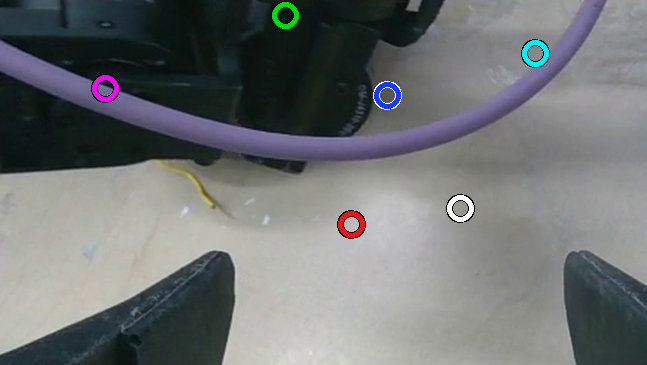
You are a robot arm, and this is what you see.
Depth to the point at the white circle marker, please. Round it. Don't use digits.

thirty-seven centimetres

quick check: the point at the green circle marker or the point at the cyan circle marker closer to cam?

the point at the green circle marker

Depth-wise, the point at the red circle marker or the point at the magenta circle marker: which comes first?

the point at the magenta circle marker

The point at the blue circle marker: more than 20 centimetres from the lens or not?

yes

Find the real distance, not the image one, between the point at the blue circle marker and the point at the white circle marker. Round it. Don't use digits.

ten centimetres

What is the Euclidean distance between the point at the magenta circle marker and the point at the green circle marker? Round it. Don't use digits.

seven centimetres

